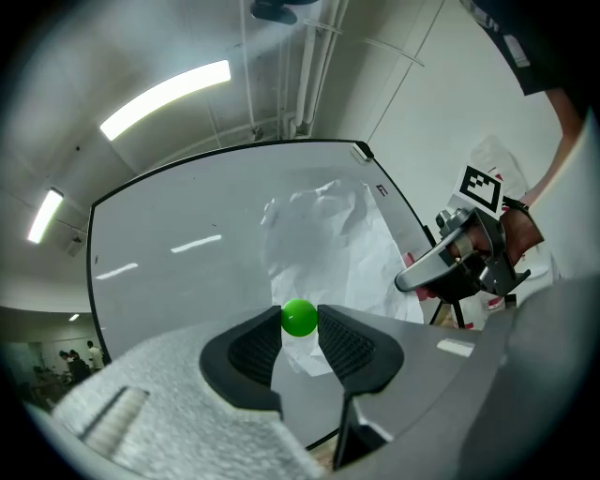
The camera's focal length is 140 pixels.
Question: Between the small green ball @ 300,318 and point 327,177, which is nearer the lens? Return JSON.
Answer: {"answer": "small green ball @ 300,318"}

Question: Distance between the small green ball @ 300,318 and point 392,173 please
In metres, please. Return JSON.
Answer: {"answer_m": 1.796}

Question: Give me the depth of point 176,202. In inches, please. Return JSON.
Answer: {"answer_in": 11.8}

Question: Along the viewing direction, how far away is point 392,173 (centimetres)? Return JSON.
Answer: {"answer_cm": 134.3}

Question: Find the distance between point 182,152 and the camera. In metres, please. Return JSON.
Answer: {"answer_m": 1.654}

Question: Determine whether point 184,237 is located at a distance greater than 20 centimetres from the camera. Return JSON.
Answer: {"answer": true}

